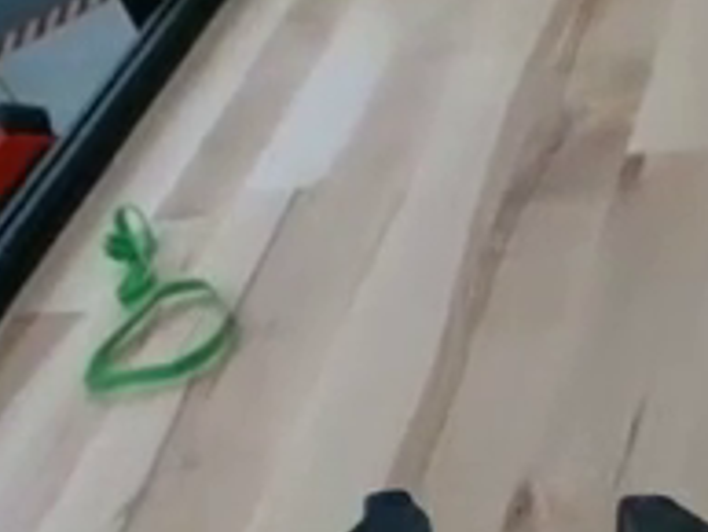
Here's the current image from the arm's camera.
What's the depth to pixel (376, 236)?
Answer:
46.0 cm
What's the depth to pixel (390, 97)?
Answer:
53.0 cm
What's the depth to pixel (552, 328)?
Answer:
38.4 cm
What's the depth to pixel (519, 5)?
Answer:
53.8 cm
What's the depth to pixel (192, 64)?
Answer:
63.7 cm
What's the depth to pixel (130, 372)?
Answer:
45.9 cm
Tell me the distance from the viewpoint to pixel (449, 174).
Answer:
47.0 cm
